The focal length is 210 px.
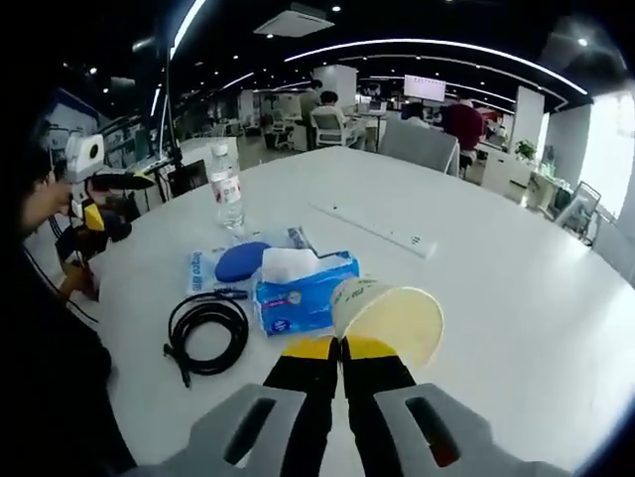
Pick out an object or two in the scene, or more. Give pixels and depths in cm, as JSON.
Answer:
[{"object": "paper cup", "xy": [384, 315], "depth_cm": 12.4}, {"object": "tissue pack", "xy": [304, 297], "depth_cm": 24.6}]

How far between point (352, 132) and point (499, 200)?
2869 mm

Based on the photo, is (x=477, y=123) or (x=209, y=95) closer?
(x=477, y=123)

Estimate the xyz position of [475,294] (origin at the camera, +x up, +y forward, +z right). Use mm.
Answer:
(-84, 284, 232)

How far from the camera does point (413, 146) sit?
0.957 m

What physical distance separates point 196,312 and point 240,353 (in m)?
0.095

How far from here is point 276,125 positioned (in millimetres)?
4291

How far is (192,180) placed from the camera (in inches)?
71.33

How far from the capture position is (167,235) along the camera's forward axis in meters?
0.412

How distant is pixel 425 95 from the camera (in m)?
2.311

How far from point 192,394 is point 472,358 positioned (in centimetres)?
34.7

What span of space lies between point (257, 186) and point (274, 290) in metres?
0.488

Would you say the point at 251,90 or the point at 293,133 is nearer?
the point at 293,133

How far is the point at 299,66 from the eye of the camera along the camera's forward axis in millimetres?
4418

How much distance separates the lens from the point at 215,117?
14.522ft

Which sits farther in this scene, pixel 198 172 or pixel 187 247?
pixel 198 172

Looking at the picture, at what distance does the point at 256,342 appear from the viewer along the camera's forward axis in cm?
22.7

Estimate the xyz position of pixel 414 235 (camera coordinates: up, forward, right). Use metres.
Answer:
(0.017, 0.415, 0.164)
